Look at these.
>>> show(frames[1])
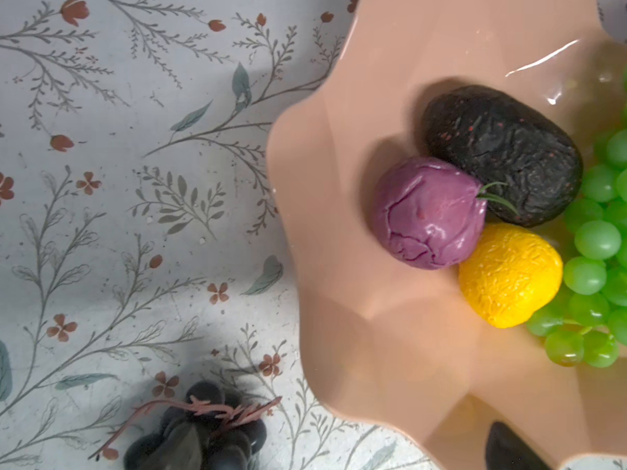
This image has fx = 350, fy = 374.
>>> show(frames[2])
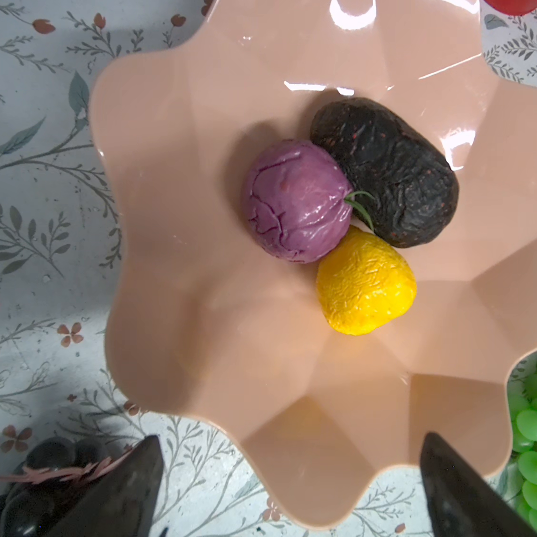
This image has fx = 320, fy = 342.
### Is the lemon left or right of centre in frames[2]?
right

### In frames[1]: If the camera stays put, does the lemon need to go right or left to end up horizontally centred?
left

